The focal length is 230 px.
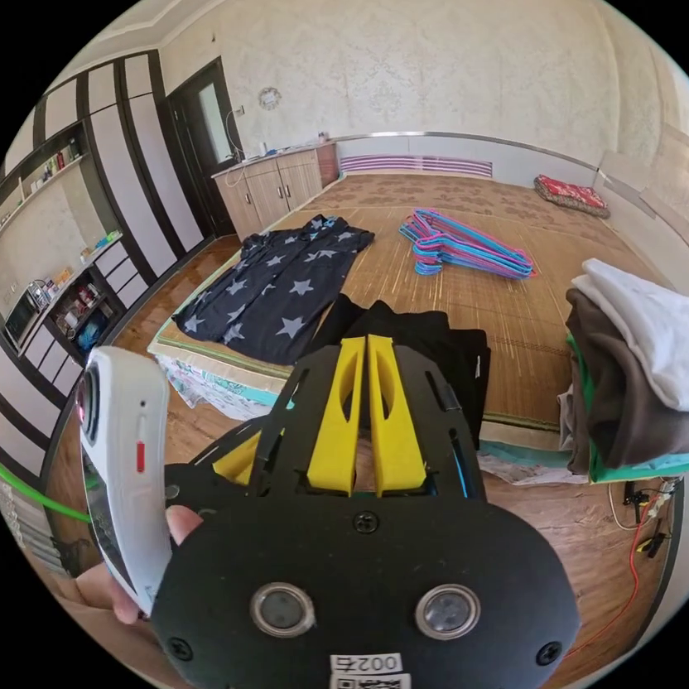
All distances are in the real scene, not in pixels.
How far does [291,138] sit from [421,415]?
2.118m

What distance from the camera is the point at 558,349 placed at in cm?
32.4

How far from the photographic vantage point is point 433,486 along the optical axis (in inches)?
2.17

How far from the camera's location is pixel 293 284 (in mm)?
564

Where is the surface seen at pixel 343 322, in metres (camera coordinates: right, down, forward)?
(-0.002, -0.037, 0.394)

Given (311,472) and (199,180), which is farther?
(199,180)

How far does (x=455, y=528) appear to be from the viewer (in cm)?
4.0

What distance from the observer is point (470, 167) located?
1.125 meters

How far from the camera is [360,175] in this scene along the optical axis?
1.418 metres

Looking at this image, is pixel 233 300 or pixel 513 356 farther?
pixel 233 300

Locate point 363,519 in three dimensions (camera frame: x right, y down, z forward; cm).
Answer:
(0.4, 4.2, 4.7)

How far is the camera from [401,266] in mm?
551

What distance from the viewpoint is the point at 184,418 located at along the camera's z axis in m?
0.924

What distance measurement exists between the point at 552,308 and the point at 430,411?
0.548 m

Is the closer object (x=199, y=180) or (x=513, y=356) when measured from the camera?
(x=513, y=356)

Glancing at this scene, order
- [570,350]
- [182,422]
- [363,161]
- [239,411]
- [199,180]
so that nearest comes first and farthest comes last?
[570,350] → [239,411] → [182,422] → [363,161] → [199,180]

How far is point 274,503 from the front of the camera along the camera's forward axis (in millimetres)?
49

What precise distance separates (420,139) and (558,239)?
115.3 cm

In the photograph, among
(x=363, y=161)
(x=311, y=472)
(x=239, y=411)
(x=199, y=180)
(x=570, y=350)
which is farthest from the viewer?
(x=199, y=180)

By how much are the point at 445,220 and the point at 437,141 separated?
1.156 meters

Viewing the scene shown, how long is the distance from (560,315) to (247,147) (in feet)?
7.842

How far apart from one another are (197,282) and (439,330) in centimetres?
226.4

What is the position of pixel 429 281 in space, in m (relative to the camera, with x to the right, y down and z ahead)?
(0.192, -0.143, 0.496)
